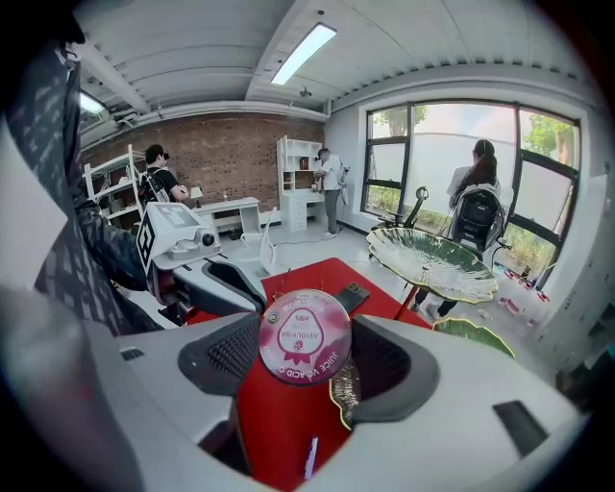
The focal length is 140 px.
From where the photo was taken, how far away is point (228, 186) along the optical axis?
9.020 feet

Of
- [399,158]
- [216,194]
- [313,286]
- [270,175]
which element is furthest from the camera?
[270,175]

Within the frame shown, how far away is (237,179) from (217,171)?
17.67 inches

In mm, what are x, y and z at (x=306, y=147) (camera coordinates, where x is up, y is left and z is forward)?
(2242, -8, 3002)

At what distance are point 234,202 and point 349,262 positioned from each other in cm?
232.9

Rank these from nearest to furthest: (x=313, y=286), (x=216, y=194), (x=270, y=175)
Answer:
(x=313, y=286) < (x=216, y=194) < (x=270, y=175)

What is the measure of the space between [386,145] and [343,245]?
2.185 metres

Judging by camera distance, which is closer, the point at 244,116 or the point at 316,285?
the point at 316,285

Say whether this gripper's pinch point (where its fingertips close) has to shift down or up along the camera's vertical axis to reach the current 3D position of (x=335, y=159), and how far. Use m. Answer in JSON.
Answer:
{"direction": "up", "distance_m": 1.565}

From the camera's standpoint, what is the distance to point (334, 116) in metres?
2.762

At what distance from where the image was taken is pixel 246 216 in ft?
8.684

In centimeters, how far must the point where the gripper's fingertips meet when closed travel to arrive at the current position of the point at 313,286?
39.8

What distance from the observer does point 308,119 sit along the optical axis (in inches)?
114.57

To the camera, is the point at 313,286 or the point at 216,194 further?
the point at 216,194

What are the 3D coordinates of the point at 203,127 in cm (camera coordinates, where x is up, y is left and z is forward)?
(227.9, 199.0, 201.3)

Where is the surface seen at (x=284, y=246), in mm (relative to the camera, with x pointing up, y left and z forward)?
(-36, 371, 2570)

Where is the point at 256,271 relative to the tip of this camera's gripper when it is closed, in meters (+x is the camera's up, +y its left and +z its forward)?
(-0.185, 0.430, 1.129)

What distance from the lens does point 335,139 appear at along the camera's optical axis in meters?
2.982

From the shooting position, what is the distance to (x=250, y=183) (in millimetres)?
2952

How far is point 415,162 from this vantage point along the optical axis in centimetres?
196.3

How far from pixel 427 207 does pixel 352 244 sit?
149.1cm

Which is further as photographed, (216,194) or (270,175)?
(270,175)

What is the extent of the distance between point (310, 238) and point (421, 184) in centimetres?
226.2

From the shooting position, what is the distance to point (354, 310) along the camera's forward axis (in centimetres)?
39.1

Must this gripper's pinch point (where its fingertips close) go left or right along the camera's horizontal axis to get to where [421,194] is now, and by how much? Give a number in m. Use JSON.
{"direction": "right", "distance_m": 1.498}

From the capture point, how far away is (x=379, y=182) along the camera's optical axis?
2.710m

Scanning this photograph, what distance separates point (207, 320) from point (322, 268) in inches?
17.56
